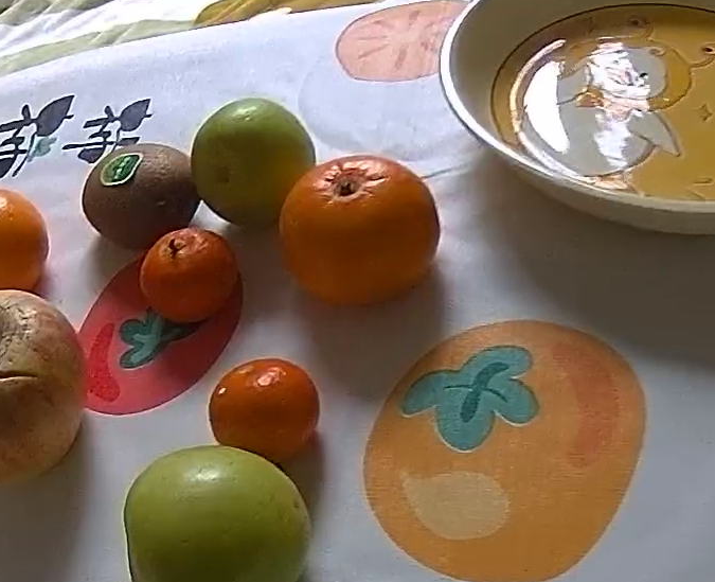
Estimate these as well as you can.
[request] Of the point at [180, 575] and the point at [360, 263], is the latter farther from the camera? Reply YES or NO.
[reply] YES
[request] What's the straight distance from the point at [707, 234] over to the point at [14, 88]? [cm]
[reply] 44.9
[request] How much distance separates the camera from the point at [341, 384]? [cm]
[reply] 28.2
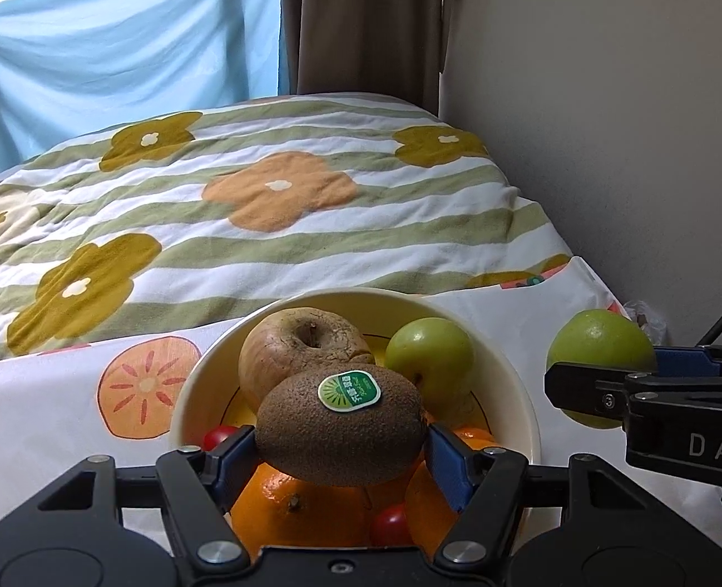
[request] Of the point at [460, 473] and the point at [134, 135], is the latter farther from the camera? Reply YES or NO.
[reply] YES
[request] What's the straight distance from the point at [134, 135] over to the point at [296, 34]? [cm]
[reply] 61.6
[request] How much distance separates the camera from the point at [311, 468]? [cm]
[reply] 12.7
